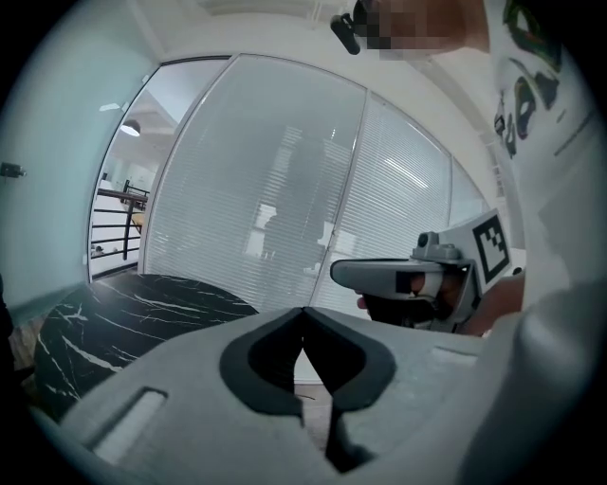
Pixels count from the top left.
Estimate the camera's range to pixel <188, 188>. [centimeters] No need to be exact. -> It's roughly 65 cm from the lens.
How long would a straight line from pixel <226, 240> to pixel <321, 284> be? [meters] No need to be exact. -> Just about 0.59 m.
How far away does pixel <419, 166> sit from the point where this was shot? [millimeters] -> About 902 mm from the camera.
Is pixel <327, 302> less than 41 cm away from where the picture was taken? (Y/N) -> N
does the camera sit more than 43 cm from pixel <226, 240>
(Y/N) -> Y
